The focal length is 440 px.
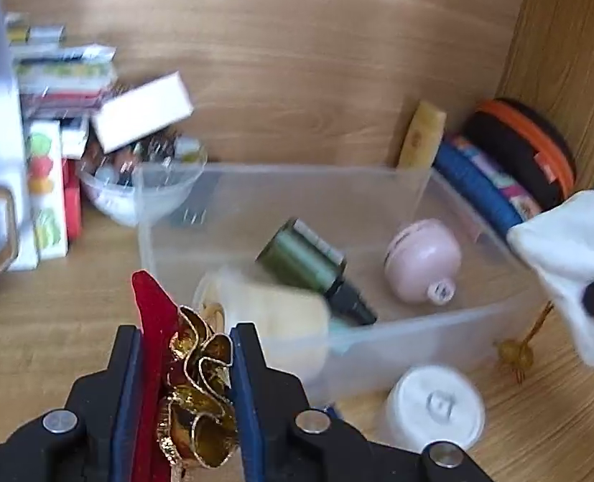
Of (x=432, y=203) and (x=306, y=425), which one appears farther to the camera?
(x=432, y=203)

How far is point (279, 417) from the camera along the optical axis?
0.085m

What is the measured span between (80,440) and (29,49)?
27.4 centimetres

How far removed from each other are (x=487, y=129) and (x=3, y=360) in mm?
527

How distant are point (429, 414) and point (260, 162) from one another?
0.307 metres

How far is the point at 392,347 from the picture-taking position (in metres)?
0.232

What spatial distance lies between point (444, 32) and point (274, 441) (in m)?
0.498

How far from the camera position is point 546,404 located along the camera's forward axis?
0.983ft

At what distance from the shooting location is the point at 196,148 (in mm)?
350

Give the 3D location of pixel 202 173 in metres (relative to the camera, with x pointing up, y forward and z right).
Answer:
(0.048, 0.303, -0.066)

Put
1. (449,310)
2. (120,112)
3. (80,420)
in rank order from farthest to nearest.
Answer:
(449,310), (120,112), (80,420)

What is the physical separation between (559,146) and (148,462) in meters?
0.492

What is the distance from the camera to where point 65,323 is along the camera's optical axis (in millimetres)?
252

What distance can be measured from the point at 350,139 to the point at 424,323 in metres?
0.305

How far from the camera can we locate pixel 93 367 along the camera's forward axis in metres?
0.235

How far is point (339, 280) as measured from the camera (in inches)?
11.78

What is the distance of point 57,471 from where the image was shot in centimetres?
6.2

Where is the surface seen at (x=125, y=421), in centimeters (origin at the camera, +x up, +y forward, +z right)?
(-3.7, 7.8, -3.3)

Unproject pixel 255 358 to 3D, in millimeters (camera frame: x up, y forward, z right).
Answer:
(-28, 104, -9)

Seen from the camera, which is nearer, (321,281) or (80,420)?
(80,420)

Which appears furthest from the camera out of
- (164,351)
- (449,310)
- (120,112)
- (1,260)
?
(449,310)

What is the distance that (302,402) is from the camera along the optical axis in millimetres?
91

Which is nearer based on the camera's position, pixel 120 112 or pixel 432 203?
pixel 120 112
